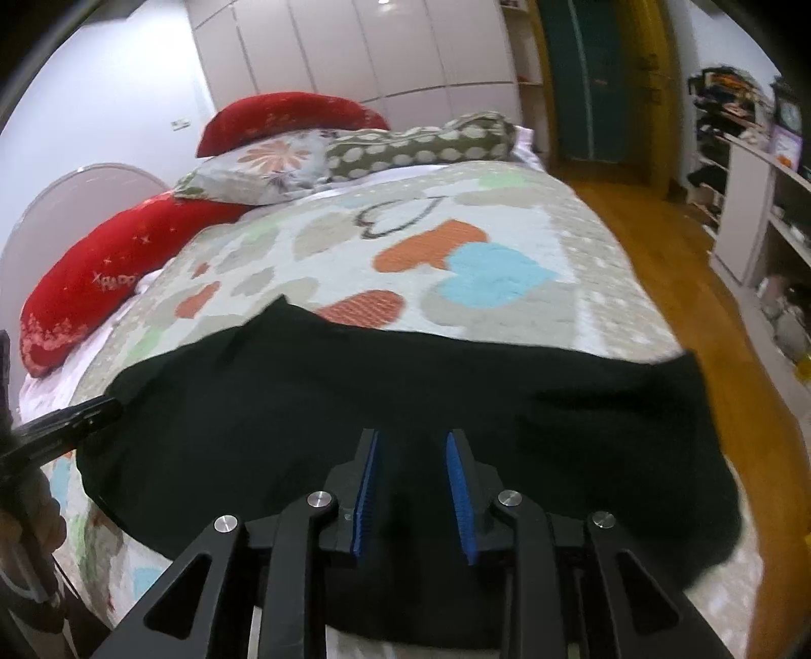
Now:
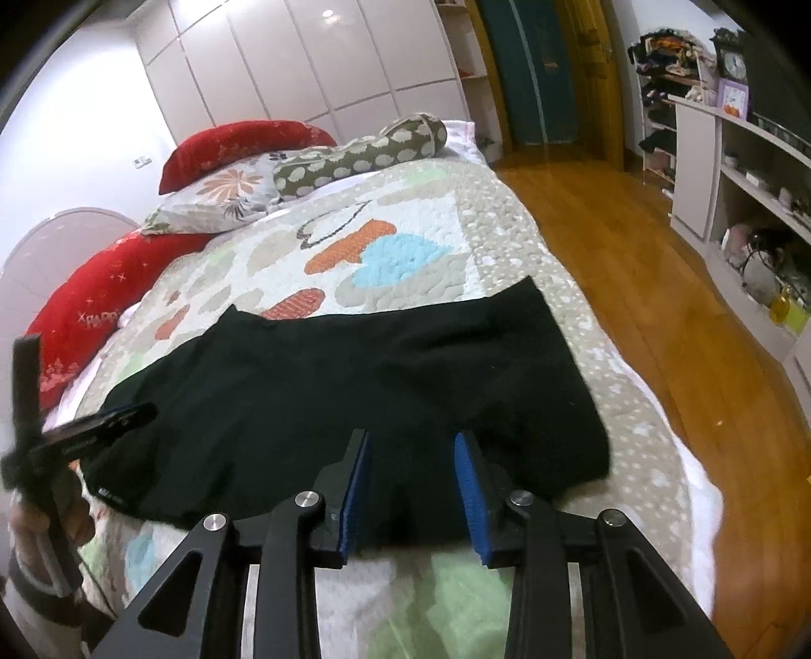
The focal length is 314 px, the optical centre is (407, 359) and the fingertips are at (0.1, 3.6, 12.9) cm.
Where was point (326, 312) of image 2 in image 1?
[413, 327]
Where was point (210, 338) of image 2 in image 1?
[250, 332]
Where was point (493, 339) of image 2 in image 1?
[644, 411]
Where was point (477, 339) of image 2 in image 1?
[624, 407]
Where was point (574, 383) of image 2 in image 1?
[719, 474]
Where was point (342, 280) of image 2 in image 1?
[427, 288]
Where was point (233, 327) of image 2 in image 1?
[289, 327]
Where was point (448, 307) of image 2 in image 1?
[593, 360]
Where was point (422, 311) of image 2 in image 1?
[558, 357]
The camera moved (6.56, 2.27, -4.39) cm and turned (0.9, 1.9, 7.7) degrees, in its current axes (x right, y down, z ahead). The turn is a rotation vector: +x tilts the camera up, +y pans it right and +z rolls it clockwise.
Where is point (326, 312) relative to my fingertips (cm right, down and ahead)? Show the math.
Match in image 1: (413, 327)
Lens distortion: small
With the camera's turn undone = (413, 327) rotated by (-0.9, -1.9, -7.7) degrees = (399, 332)
Shift in x = 399 − 326 = 73 px
Pixels from centre = 399 − 407 = -8 px
Depth = (focal length × move right − pixels from centre × move ahead) / shift = (314 × 6.56 − (-8) × (-4.39)) / 73 = (2059.84 − 35.12) / 73 = 2024.72 / 73 = 27.7 cm
Right of the camera ≈ -7.3 cm
Down from the camera ≈ -4.4 cm
Offset = (right, down, depth) − fingertips = (-7.3, -4.4, 27.7) − (0.1, 3.6, 12.9) = (-7.4, -8.0, 14.8) cm
Between the fingers? no
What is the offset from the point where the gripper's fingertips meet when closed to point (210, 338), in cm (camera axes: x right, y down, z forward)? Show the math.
Match in image 1: (250, 332)
Lens distortion: too large to triangulate
Depth by eye ≈ 28.5 cm
Right of the camera ≈ -20.9 cm
Down from the camera ≈ -2.2 cm
Offset = (right, down, depth) − fingertips = (-20.9, -2.2, 28.5) − (0.1, 3.6, 12.9) = (-21.0, -5.8, 15.6) cm
Between the fingers? no
